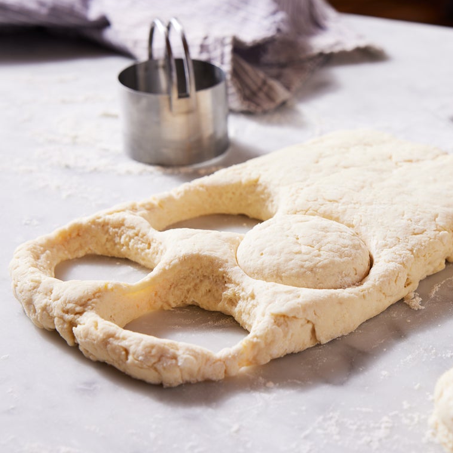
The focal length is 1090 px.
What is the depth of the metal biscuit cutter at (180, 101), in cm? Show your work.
Edges: (173, 17), (173, 166)
Physical size parallel to the image plane ≈ 8.7 cm
Size in pixels = 166 − 17 = 149 px
Depth = focal length × physical size ÷ size in pixels = 1090 × 8.7 ÷ 149 = 63.6 cm
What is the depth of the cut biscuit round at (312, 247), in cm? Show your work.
Edges: (237, 248), (371, 260)
Physical size parallel to the image plane ≈ 6.3 cm
Size in pixels = √((371 − 237)² + (260 − 248)²) = 135 px
Depth = focal length × physical size ÷ size in pixels = 1090 × 6.3 ÷ 135 = 50.9 cm
